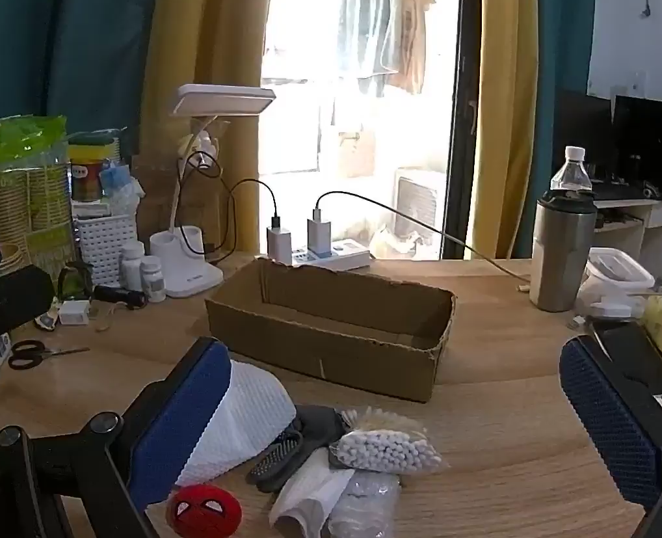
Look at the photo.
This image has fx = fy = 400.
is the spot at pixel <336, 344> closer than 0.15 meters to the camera No.
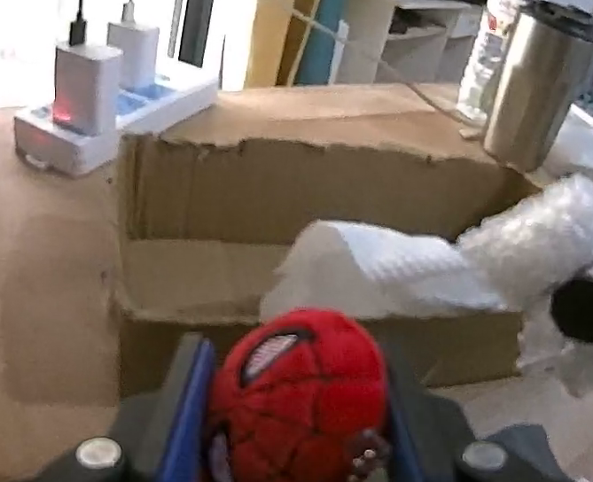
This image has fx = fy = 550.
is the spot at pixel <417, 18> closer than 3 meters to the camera Yes.
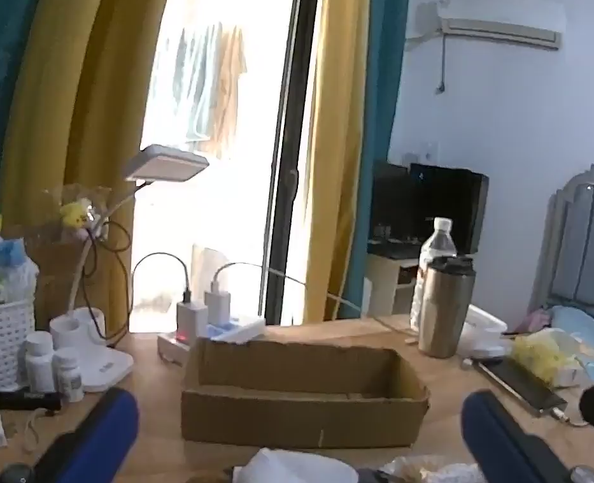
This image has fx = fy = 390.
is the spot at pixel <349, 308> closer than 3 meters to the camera Yes.
